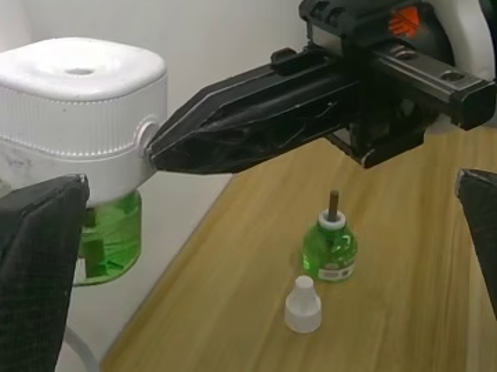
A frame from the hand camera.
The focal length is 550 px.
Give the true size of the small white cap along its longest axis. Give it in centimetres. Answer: 4.2 centimeters
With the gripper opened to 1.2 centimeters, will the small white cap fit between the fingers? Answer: no
